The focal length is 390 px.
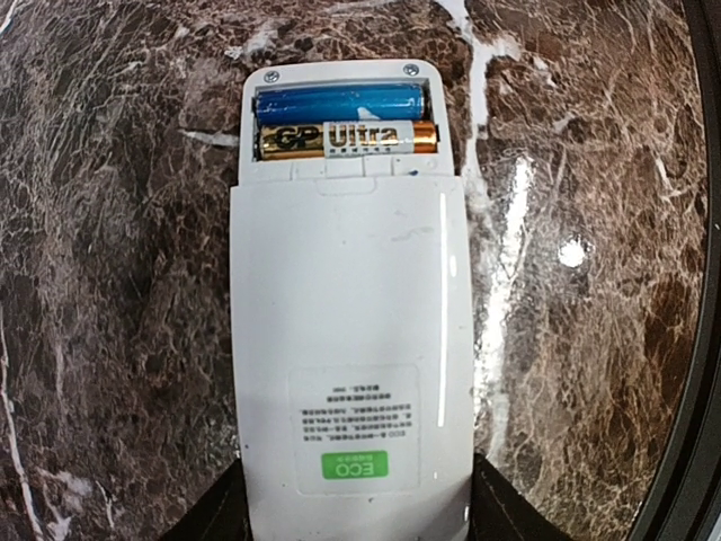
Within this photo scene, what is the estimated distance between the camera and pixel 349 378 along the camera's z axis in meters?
0.081

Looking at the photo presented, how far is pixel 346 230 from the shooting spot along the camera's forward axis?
83 mm

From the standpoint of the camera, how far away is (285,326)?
82 millimetres

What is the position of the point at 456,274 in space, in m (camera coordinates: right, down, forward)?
(0.023, 0.001, 0.082)

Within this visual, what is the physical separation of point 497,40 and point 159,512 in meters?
0.187

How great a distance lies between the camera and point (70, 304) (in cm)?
10.1

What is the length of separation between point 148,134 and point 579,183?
13.3 cm

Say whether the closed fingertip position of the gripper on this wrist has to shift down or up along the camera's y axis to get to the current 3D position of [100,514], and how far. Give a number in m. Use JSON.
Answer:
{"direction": "down", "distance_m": 0.030}

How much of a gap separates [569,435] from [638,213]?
0.072 metres

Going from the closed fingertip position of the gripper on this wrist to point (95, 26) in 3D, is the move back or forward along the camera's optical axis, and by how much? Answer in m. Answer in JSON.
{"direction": "forward", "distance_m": 0.017}

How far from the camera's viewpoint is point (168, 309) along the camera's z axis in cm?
10.0

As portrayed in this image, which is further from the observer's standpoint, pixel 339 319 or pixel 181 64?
pixel 181 64

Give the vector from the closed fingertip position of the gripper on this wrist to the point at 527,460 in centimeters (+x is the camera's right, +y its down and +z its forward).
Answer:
(4.9, 0.0, 0.2)

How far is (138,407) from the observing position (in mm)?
98

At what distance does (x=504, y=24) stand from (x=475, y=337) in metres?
0.103

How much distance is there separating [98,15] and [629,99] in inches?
8.12

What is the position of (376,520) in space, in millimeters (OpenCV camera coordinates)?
(6, 58, 77)

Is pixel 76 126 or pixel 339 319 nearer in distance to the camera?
pixel 339 319

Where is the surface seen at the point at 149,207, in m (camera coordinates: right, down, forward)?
(-0.060, -0.019, 0.103)

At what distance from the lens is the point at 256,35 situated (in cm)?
10.6

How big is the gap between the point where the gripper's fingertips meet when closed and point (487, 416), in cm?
3.8

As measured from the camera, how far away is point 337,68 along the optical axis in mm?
90

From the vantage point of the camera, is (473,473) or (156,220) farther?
(156,220)

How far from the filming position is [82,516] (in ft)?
0.313
